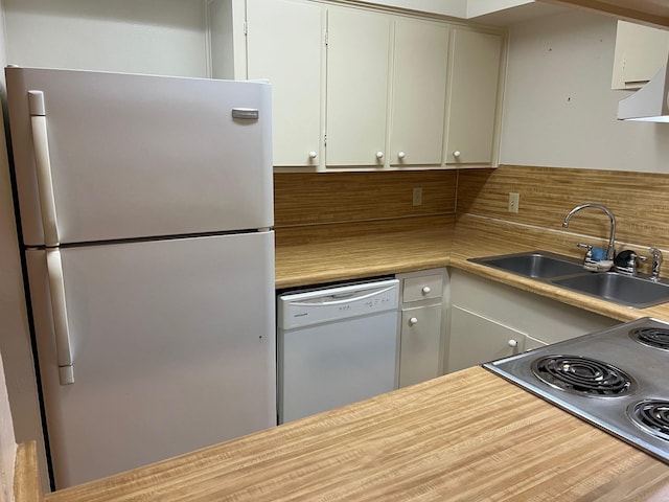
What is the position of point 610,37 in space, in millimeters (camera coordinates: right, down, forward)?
(1257, -972, 2240)

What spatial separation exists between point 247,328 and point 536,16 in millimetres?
2135

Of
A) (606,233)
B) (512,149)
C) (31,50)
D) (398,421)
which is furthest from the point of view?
(512,149)

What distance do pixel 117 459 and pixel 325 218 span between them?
1.56 meters

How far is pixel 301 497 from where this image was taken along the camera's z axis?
0.76 metres

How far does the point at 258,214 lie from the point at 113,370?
0.70 metres

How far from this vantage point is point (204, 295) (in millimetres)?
1711

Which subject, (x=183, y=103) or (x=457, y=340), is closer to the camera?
(x=183, y=103)

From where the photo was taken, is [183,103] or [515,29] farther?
[515,29]

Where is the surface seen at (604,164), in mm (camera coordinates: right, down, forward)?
(1276, -407, 2326)

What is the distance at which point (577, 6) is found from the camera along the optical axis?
1.93 feet

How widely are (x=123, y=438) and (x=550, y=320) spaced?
1660mm

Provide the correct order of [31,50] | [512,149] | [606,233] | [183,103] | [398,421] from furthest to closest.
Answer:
[512,149], [606,233], [31,50], [183,103], [398,421]

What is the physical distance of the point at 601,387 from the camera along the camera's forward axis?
1.08 meters

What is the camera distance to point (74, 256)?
1486mm

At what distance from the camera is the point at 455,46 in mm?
2549

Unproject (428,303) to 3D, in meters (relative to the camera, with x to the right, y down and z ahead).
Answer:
(0.46, 0.26, 2.44)

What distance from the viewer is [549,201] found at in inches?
102

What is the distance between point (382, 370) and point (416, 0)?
1777mm

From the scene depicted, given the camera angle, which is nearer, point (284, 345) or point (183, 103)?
point (183, 103)

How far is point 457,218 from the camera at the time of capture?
3.19 m

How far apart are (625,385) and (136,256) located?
4.57ft

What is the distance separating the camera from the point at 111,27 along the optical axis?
82.1 inches
